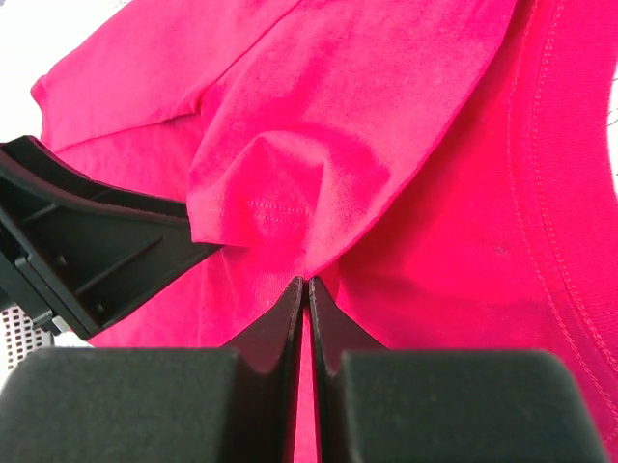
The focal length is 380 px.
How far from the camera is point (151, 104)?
1.009 feet

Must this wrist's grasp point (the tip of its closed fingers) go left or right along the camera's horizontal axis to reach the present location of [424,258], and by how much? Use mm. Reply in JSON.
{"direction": "right", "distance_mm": 50}

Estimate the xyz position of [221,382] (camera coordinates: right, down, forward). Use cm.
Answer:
(-0.8, 1.3, 3.2)

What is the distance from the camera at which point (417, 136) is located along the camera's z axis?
0.15 m

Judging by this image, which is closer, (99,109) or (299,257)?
(299,257)

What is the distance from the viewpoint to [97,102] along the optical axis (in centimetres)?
39.0

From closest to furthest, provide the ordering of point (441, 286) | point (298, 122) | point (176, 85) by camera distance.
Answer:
point (441, 286)
point (298, 122)
point (176, 85)

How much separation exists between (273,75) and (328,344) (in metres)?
0.16

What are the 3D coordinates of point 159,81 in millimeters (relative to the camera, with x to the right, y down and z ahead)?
(-117, -121, 294)

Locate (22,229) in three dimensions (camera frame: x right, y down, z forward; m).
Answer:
(-0.125, -0.003, 0.163)

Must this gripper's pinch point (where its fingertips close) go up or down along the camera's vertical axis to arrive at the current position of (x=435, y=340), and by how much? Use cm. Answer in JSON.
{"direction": "down", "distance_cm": 2.5}

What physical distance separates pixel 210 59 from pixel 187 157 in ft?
0.24

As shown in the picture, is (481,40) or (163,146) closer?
(481,40)

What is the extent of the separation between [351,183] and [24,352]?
684mm

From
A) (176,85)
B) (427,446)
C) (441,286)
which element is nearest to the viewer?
(427,446)

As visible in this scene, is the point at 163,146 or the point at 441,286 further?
the point at 163,146

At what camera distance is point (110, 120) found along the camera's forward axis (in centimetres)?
36.9

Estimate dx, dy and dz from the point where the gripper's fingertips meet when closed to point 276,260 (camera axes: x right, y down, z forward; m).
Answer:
(-0.017, -0.005, 0.071)

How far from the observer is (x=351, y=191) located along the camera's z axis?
15.1 cm

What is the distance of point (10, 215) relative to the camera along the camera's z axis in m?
0.16

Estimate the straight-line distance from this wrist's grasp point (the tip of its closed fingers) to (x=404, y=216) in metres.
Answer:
0.05

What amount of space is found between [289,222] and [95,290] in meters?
0.10

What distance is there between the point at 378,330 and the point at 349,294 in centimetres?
2.2

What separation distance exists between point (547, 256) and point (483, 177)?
35mm

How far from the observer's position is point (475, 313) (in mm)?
147

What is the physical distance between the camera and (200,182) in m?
0.21

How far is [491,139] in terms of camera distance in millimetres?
137
